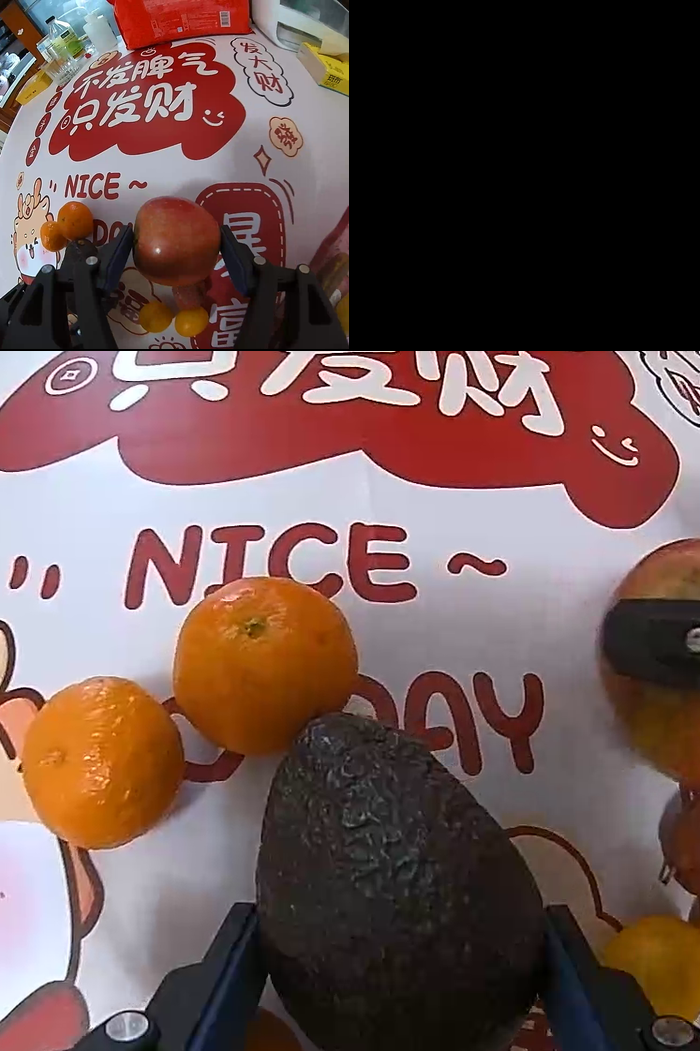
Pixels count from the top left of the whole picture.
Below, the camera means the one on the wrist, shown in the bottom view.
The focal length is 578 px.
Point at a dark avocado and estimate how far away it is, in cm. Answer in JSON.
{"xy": [395, 896], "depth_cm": 9.4}
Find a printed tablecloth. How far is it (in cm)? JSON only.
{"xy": [301, 510], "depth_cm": 18.0}
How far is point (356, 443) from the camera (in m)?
0.193
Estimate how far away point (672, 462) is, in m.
0.231
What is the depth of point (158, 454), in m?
0.177
